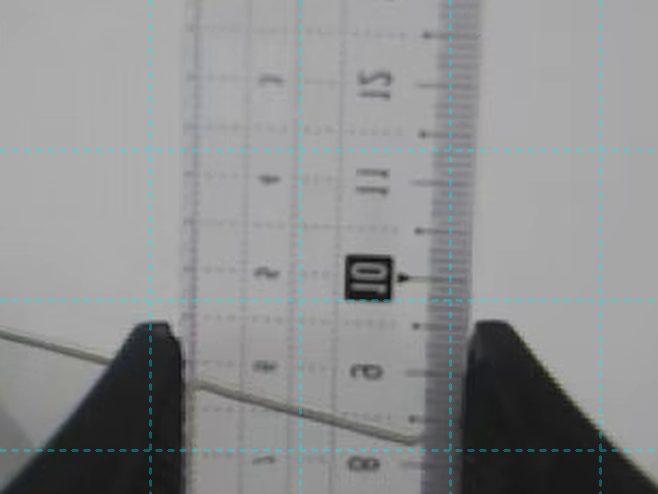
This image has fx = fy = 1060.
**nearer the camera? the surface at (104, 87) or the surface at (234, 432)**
the surface at (234, 432)

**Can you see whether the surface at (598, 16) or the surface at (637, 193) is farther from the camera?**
the surface at (598, 16)

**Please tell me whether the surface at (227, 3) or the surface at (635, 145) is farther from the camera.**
the surface at (635, 145)

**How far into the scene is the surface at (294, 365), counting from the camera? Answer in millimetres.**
113 mm

